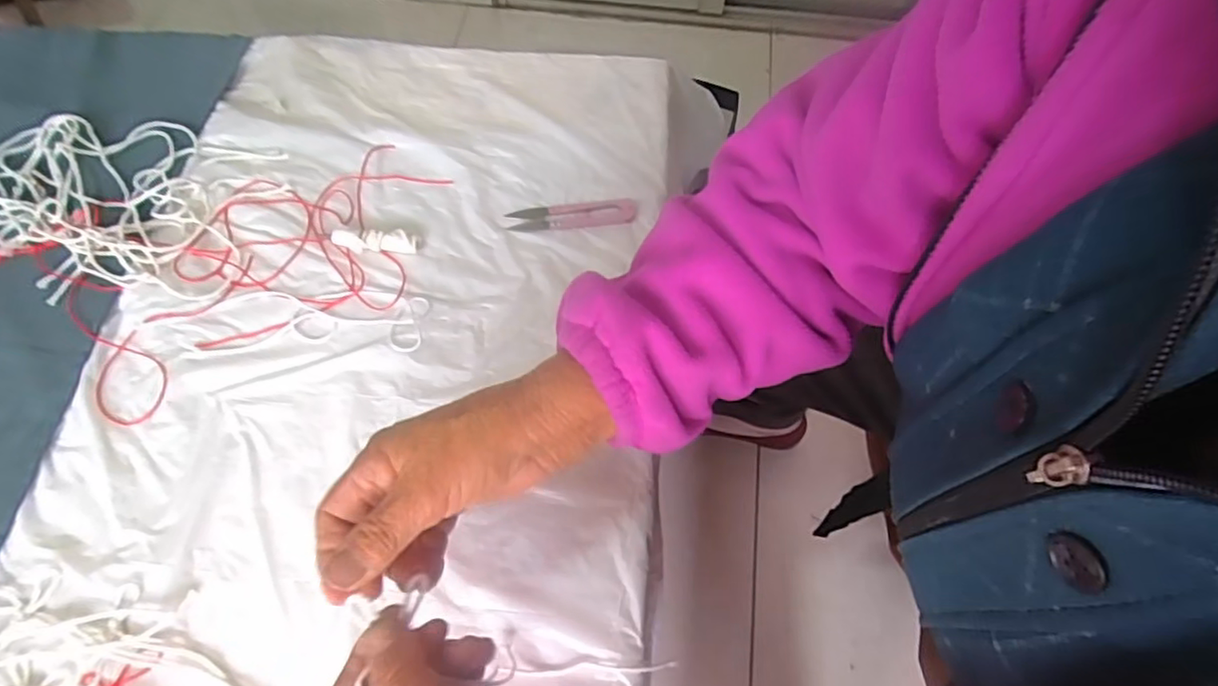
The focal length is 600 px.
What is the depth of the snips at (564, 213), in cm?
48.7
